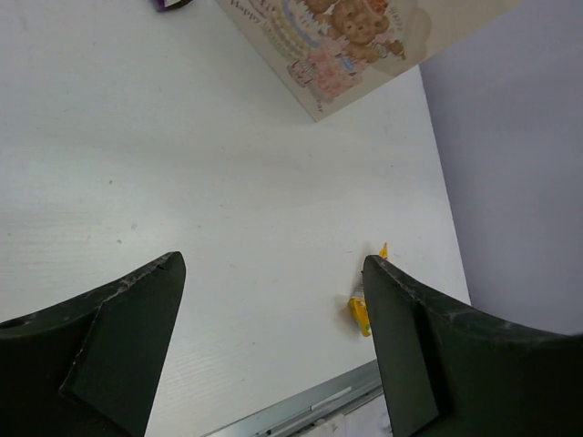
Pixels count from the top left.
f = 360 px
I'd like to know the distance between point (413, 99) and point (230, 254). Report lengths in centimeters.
55.9
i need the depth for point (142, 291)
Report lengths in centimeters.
10.8
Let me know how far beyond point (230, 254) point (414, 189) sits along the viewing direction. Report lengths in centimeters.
27.6
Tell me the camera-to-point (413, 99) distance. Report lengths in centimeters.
74.1
